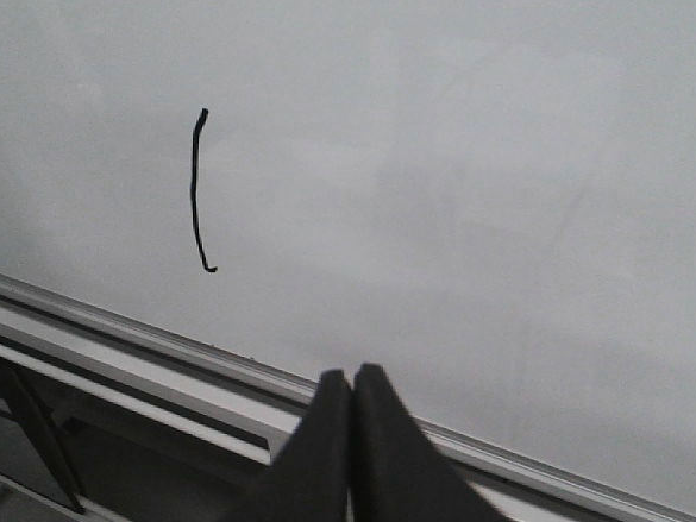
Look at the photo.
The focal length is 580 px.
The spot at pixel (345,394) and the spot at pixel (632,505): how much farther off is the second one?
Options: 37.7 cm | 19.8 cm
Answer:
19.8 cm
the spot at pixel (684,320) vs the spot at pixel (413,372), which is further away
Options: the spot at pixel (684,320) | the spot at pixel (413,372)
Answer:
the spot at pixel (413,372)
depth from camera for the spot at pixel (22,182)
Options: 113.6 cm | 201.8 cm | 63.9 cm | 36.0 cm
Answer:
36.0 cm
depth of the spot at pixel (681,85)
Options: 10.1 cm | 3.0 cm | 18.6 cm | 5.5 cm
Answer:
18.6 cm
